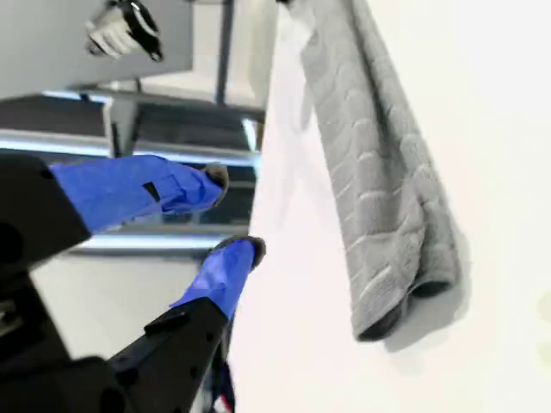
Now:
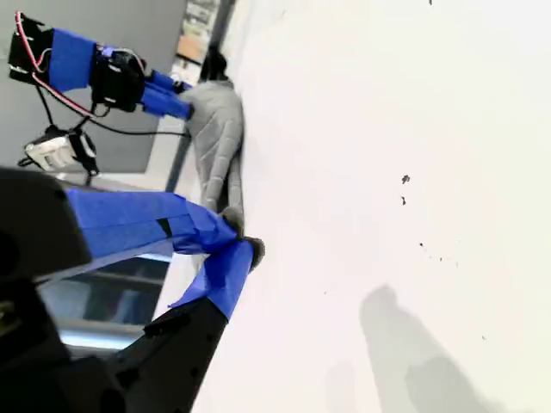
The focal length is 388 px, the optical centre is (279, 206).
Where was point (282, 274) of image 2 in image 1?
[507, 147]
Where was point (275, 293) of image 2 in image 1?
[495, 173]
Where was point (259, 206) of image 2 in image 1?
[429, 76]
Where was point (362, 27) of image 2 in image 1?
out of view
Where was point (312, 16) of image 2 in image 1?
out of view
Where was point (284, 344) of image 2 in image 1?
[534, 227]
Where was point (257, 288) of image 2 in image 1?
[453, 172]
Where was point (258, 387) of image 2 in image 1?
[489, 278]
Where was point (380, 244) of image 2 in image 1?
out of view
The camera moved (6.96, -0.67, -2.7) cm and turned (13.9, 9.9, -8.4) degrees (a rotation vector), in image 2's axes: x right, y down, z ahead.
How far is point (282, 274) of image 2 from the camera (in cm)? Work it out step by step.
In image 1: (507, 147)
Lens distortion: small
Without the rotation = (507, 147) rotated by (-13.9, -9.9, 8.4) degrees = (424, 269)
Shift in x = 424 - 282 = 142 px
Pixels from centre = 424 - 279 = 145 px
Depth = (focal length * move right - pixels from centre * move ahead) / shift = (388 * 6.96 - 145 * (-2.7)) / 142 = (2700.48 - (-391.5)) / 142 = 3091.98 / 142 = 21.8 cm
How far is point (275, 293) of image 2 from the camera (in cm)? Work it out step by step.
In image 1: (495, 173)
Lens distortion: small
Without the rotation = (495, 173) rotated by (-13.9, -9.9, 8.4) degrees = (413, 292)
Shift in x = 413 - 275 = 138 px
Pixels from centre = 413 - 279 = 134 px
Depth = (focal length * move right - pixels from centre * move ahead) / shift = (388 * 6.96 - 134 * (-2.7)) / 138 = (2700.48 - (-361.8)) / 138 = 3062.28 / 138 = 22.2 cm
